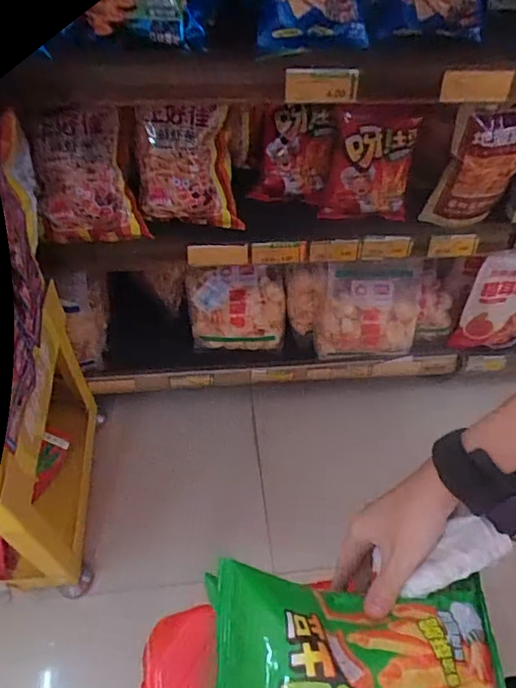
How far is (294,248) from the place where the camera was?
822 millimetres

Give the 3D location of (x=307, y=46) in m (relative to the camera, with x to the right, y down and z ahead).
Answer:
(0.057, -0.342, 0.601)

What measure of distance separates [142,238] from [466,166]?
492mm

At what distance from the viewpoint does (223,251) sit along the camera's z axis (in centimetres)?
81.8

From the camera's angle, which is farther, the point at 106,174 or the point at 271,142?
the point at 271,142

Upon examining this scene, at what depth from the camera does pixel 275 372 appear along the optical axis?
40.03 inches

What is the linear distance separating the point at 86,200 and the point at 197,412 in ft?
1.633

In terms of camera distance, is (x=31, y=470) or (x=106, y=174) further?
(x=106, y=174)

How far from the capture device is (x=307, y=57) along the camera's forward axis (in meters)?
0.603

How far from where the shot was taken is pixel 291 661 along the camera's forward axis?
306 mm

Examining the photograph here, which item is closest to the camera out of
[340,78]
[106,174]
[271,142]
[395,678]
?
[395,678]

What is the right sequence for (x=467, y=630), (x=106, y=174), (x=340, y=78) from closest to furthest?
(x=467, y=630) → (x=340, y=78) → (x=106, y=174)

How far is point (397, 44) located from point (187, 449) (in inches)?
30.70

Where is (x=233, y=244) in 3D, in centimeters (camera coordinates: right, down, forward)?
(-3.9, -15.5, 81.5)

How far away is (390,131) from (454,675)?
2.180 ft

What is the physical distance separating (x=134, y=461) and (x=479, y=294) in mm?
727

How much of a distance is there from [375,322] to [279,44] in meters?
0.510

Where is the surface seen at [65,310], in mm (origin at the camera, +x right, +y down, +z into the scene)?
(-307, -53, 831)

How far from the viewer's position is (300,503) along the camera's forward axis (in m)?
1.020

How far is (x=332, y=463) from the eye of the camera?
1055mm

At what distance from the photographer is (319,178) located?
830mm

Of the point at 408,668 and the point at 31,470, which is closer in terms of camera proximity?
the point at 408,668

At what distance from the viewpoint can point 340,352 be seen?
98.9 cm
